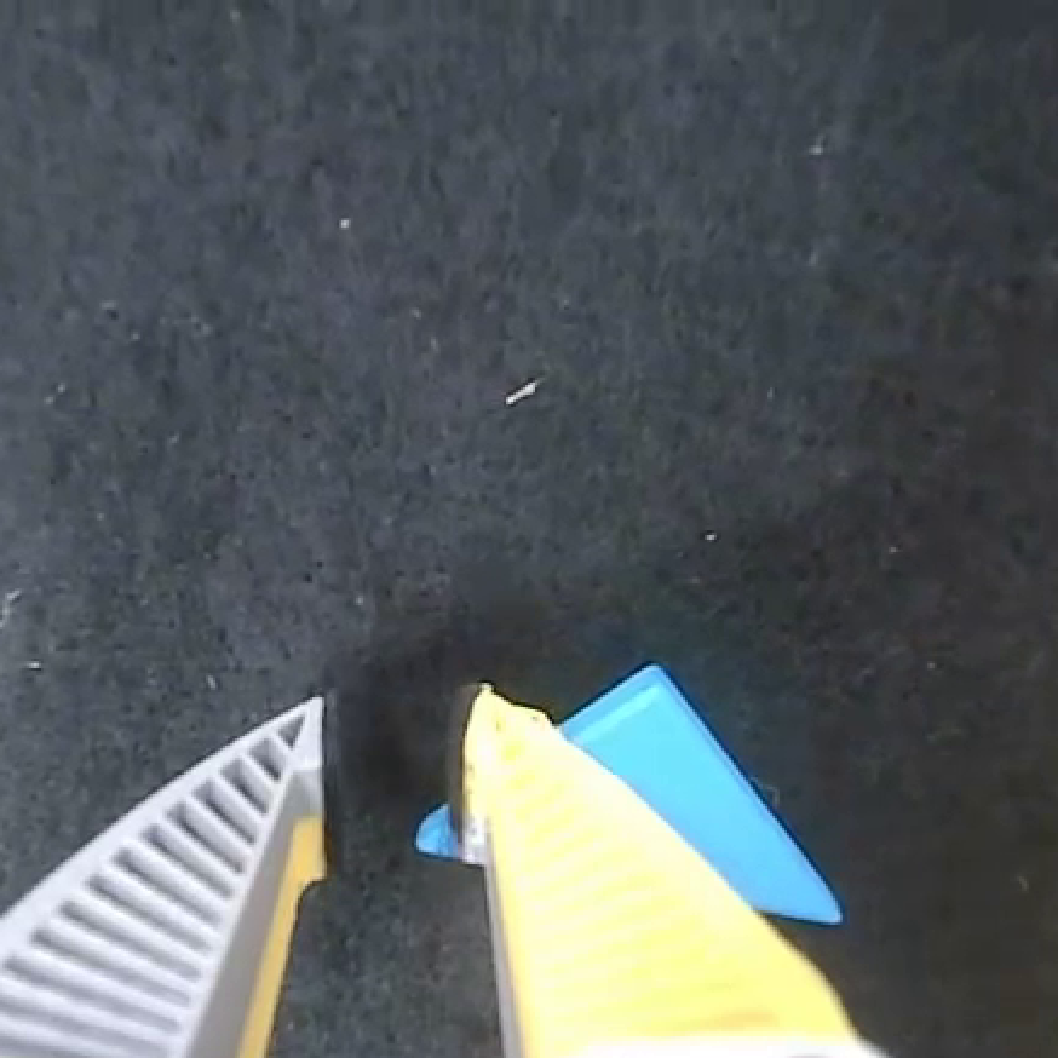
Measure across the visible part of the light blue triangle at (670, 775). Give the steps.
Physical span ≈ 3.2 cm
Edges: (607, 693), (777, 913)
Span in pixels = √((777 - 607)² + (913 - 693)²) = 278 px
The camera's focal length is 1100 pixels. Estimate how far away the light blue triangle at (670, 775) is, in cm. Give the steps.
Depth = focal length · physical span / span in pixels = 1100 · 3.2 / 278 = 12.7 cm
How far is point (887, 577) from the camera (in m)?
0.127
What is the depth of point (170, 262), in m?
0.124
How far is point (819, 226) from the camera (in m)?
0.122
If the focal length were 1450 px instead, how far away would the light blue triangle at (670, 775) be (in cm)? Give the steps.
Depth = focal length · physical span / span in pixels = 1450 · 3.2 / 278 = 16.7 cm
